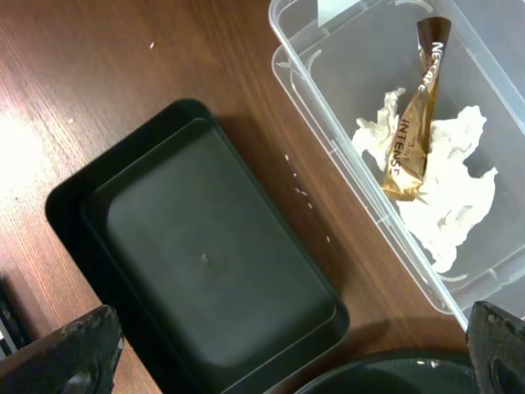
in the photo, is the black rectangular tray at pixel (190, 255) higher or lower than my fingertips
Higher.

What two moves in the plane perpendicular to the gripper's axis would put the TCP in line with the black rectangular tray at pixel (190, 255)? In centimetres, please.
Left 11.1 centimetres, then down 14.5 centimetres.

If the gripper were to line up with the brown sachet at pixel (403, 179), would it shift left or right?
Right.

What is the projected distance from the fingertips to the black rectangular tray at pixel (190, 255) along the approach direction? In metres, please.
0.234 metres.

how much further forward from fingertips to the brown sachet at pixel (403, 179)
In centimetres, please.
23.6 centimetres.

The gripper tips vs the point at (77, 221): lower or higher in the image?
Lower.

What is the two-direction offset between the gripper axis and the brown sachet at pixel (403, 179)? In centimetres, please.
Right 9.8 centimetres, then down 6.0 centimetres.

